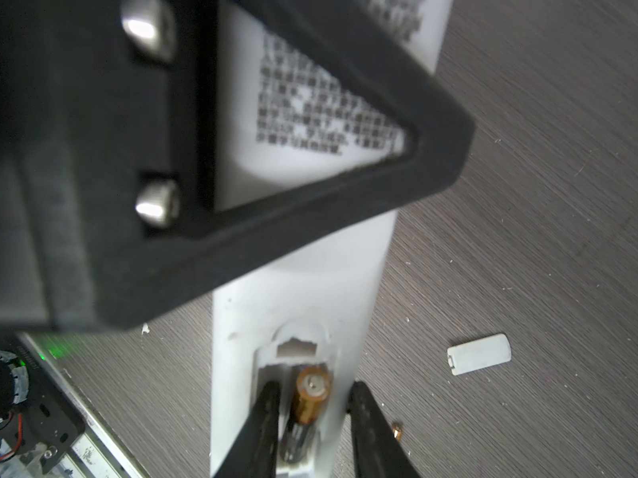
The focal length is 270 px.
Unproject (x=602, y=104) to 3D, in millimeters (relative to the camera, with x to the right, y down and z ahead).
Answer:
(282, -126, 270)

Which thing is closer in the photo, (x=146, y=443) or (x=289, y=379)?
(x=289, y=379)

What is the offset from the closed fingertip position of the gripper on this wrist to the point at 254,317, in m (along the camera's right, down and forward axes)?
(-0.016, -0.032, -0.024)

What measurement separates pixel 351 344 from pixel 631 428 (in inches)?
14.13

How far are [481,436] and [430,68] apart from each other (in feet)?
1.07

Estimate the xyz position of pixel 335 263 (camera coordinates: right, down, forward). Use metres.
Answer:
(0.004, 0.006, 0.071)

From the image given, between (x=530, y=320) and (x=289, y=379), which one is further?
(x=530, y=320)

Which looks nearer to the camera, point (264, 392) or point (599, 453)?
point (264, 392)

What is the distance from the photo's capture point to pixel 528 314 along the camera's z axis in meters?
0.27

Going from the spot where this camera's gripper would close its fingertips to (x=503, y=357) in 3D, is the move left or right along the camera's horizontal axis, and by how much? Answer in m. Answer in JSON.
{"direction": "right", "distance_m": 0.181}

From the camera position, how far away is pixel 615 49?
0.27m

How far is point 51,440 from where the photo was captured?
0.932 ft

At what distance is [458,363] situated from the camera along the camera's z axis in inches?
10.19

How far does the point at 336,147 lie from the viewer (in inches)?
2.38

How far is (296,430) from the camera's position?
8.3cm

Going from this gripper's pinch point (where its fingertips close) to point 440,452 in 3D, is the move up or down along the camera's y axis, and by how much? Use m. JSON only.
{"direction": "down", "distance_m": 0.147}

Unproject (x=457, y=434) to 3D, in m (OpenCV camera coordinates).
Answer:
(0.138, 0.182, 0.264)

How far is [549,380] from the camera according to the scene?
26.0 cm

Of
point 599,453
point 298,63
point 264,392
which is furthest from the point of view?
point 599,453

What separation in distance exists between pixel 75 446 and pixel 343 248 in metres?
0.41

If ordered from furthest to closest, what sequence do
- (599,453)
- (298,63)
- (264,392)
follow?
(599,453)
(264,392)
(298,63)

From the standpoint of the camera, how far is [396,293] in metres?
0.28

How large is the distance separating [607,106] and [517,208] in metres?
0.13

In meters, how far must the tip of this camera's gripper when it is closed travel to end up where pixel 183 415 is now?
0.27

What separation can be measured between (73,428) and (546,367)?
0.49 meters

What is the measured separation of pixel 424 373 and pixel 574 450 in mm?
153

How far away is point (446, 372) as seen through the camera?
10.56 inches
